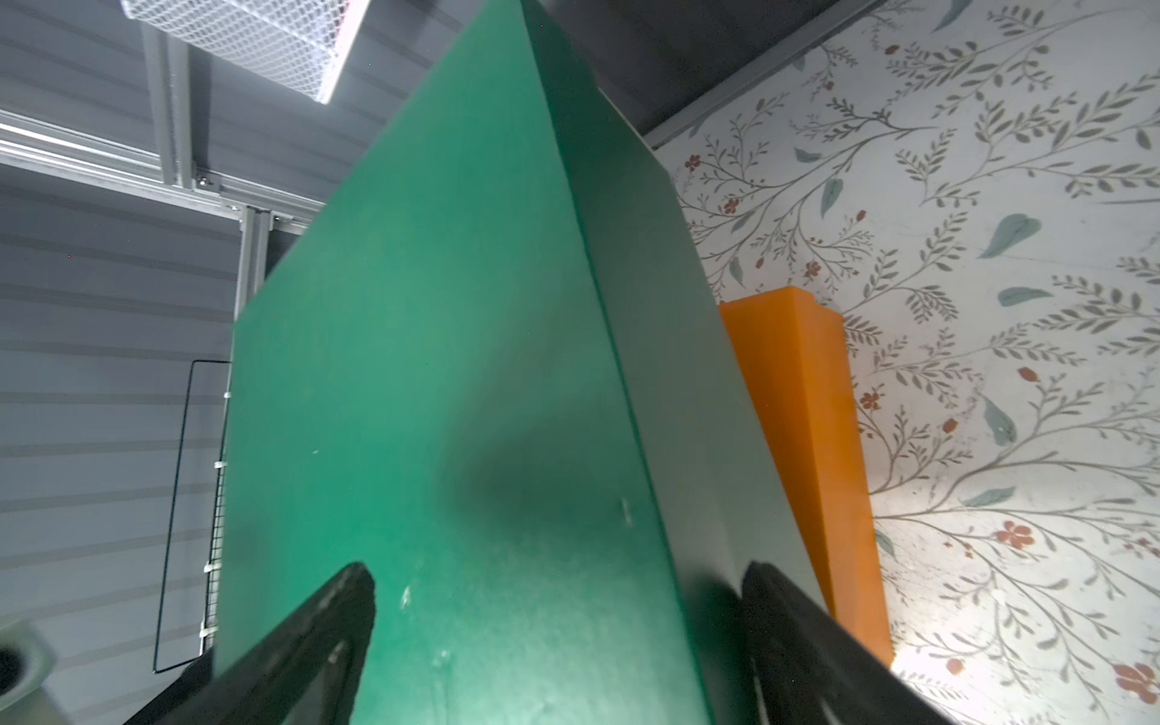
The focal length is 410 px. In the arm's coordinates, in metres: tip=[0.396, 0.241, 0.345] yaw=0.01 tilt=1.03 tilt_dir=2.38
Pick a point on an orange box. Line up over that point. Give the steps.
Orange box: pixel (797, 388)
Spot straight below the gripper: (565, 588)
Error right in the picture ≈ -0.024 m (measured parallel to the ground, though from here the point appears right of the landing spot)
Error up in the picture ≈ 0.061 m
Picture right, in the arm's axes = (cos(yaw), sin(yaw)) = (cos(0.01), sin(0.01)) = (1.000, 0.010)
Picture up, in the arm's axes = (-sin(yaw), cos(yaw)) = (-0.010, 1.000)
Move = error right × picture right + error up × picture up = -0.024 × (1.000, 0.010) + 0.061 × (-0.010, 1.000) = (-0.025, 0.061) m
Target = tip + move = (0.396, 0.241) + (-0.025, 0.061) = (0.371, 0.302) m
Distance to move = √((-0.025)² + 0.061²) = 0.066 m
Already lined up (within 0.02 m)? 0.066 ≥ 0.02, so no
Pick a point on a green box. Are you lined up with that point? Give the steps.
Green box: pixel (438, 375)
Spot straight below the gripper: (565, 588)
Error right in the picture ≈ -0.039 m
Error up in the picture ≈ 0.049 m
Picture right, in the arm's axes = (cos(yaw), sin(yaw)) = (cos(0.01), sin(0.01)) = (1.000, 0.010)
Picture up, in the arm's axes = (-sin(yaw), cos(yaw)) = (-0.010, 1.000)
Move = error right × picture right + error up × picture up = -0.039 × (1.000, 0.010) + 0.049 × (-0.010, 1.000) = (-0.039, 0.049) m
Target = tip + move = (0.396, 0.241) + (-0.039, 0.049) = (0.357, 0.290) m
Distance to move = √((-0.039)² + 0.049²) = 0.063 m
Lined up (within 0.02 m)? 0.063 ≥ 0.02, so no
